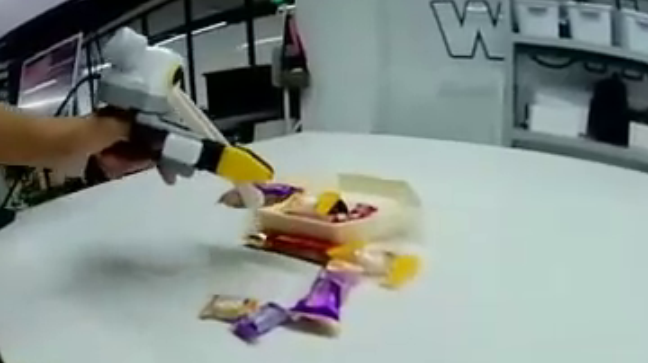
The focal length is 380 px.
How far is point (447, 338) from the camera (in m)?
0.235
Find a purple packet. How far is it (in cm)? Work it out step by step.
Pixel: (272, 315)
Edges: (238, 335), (283, 308)
Size in the image = √((283 − 238)² + (335 − 308)²) = 52 px
Physical size ≈ 3.8 cm
Distance from the camera = focal length × physical size ÷ size in the image = 380 × 3.8 ÷ 52 = 27.8 cm
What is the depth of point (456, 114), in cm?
236.4
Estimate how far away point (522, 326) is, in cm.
23.3
